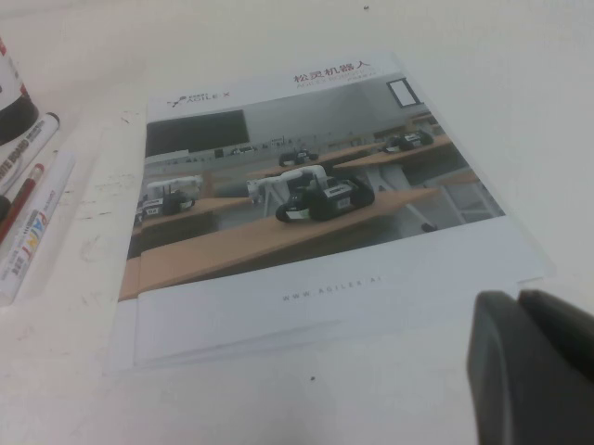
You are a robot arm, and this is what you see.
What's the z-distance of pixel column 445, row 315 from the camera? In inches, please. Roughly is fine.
about 11 inches
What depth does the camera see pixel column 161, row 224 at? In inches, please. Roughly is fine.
about 14 inches
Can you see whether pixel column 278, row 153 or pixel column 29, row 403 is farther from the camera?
pixel column 278, row 153
